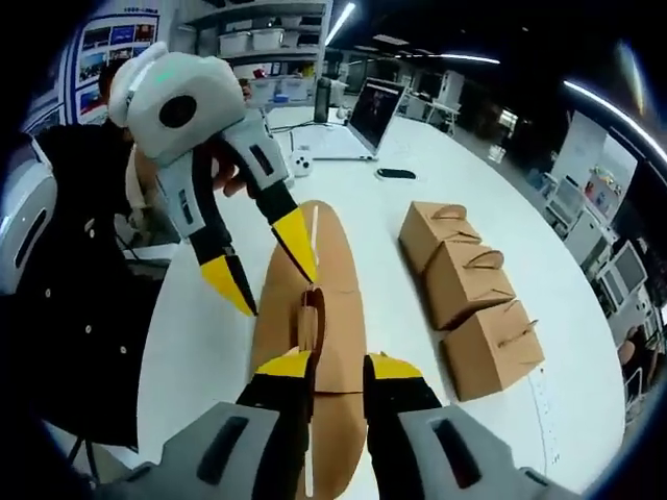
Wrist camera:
Seen from the camera, the white table near x=381, y=234 lies further off than the point at x=264, y=186 by about 26.4 centimetres.
Of the two, the point at x=371, y=196 and the open laptop near x=367, y=117, the one nearest the camera is the point at x=371, y=196.
Looking through the camera, the point at x=196, y=293 is about 26.7 centimetres away.
The point at x=252, y=119 lies at roughly 12.5 centimetres from the camera.
Between the point at x=421, y=98 and the point at x=285, y=134, the nearer to the camera turns out to be the point at x=285, y=134.
The point at x=184, y=385 sits 17.6 centimetres from the camera.
The straight-line distance between the open laptop near x=367, y=117 and the white table near x=381, y=234 is 52.2 centimetres.
